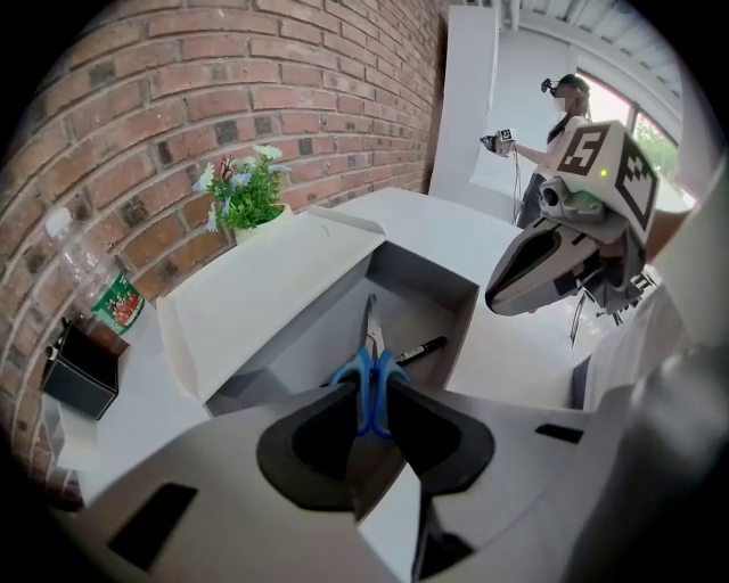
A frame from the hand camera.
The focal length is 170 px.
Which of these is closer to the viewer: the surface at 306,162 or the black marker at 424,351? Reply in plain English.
Weighing the surface at 306,162 against the black marker at 424,351 for camera distance, the nearer is the black marker at 424,351.
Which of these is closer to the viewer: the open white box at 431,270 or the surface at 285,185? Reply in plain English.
Weighing the open white box at 431,270 against the surface at 285,185 for camera distance, the nearer is the open white box at 431,270.
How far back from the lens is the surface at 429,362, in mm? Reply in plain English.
In camera coordinates, the surface at 429,362 has a depth of 164 mm.
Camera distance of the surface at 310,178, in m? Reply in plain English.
From the lens, the surface at 310,178 is about 0.379 m away.
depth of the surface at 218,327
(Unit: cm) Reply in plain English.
The surface at 218,327 is at a depth of 10.9 cm.
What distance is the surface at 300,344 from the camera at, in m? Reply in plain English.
The depth of the surface at 300,344 is 0.169 m.
